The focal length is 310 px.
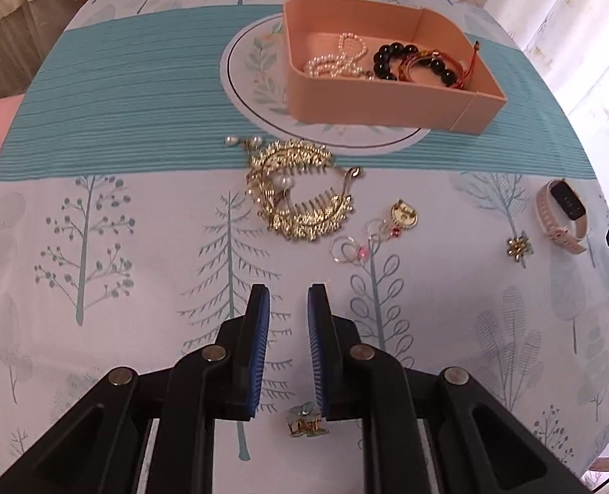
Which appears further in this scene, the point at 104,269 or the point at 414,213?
the point at 414,213

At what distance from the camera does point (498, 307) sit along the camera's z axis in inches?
7.40

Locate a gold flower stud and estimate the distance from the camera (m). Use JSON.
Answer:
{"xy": [518, 246], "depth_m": 0.205}

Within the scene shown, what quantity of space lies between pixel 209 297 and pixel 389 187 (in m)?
0.138

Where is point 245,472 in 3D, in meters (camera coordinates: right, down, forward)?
(-0.031, 0.131, 0.141)

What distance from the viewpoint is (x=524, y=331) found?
18.4 centimetres

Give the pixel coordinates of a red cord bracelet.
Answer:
(447,68)

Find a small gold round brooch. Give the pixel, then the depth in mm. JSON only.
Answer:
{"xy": [405, 214], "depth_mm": 199}

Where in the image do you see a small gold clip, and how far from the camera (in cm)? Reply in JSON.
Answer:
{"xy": [306, 424], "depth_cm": 14.8}

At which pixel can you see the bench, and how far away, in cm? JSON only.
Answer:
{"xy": [96, 245], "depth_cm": 17.0}

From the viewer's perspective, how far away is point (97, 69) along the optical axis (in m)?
0.218

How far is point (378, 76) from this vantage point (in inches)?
9.31

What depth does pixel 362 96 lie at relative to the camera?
0.630 ft

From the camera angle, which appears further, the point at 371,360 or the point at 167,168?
the point at 167,168

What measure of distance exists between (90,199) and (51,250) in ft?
0.156

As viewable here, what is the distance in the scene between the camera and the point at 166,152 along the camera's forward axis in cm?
19.7

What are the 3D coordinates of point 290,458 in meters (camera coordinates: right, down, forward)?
(-0.006, 0.122, 0.147)

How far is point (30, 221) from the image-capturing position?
0.545 ft

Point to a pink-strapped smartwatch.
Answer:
[563,214]

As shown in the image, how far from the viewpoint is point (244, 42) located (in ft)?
0.797

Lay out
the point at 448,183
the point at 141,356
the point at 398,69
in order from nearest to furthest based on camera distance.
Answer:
the point at 141,356 → the point at 448,183 → the point at 398,69

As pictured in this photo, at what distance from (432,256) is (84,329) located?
229mm

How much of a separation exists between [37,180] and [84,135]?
0.182ft
